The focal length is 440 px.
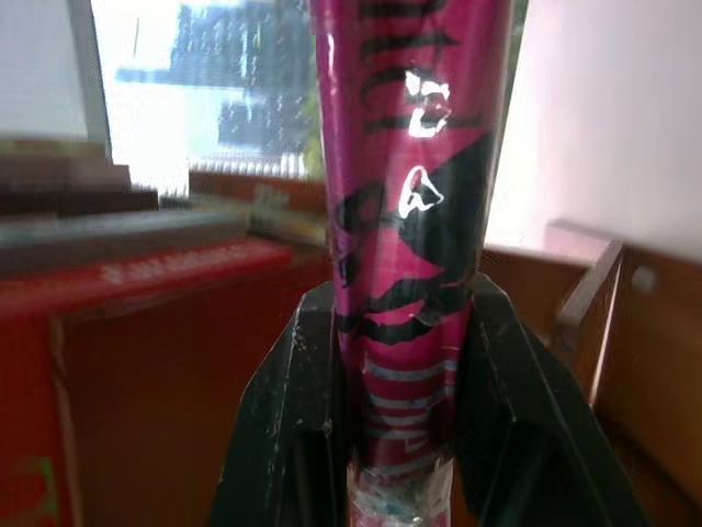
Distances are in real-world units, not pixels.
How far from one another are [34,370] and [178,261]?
0.224 ft

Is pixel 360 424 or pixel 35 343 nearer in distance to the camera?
pixel 360 424

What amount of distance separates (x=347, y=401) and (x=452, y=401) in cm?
1.7

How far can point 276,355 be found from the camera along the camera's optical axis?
67mm

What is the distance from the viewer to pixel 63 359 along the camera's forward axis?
0.14 m

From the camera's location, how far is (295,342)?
67 mm

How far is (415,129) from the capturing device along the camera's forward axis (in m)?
0.06

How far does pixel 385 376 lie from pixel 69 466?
13.4 centimetres

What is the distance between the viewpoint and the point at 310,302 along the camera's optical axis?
0.07m

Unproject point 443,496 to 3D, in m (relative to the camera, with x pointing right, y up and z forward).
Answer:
(0.016, -0.040, 0.074)

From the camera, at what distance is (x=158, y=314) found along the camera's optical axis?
159 millimetres

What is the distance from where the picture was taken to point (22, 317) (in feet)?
0.42

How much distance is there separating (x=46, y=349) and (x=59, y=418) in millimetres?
24

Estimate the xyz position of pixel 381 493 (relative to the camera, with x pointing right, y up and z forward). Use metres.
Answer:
(0.005, -0.040, 0.075)

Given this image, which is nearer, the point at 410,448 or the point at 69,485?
the point at 410,448

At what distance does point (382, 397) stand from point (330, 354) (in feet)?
0.04

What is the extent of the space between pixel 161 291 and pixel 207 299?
1.9cm

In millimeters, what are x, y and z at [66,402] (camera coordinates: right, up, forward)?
(-92, -45, 139)

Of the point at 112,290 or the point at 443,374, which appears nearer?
the point at 443,374

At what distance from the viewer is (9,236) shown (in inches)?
6.57

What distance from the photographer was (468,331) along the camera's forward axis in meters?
0.07
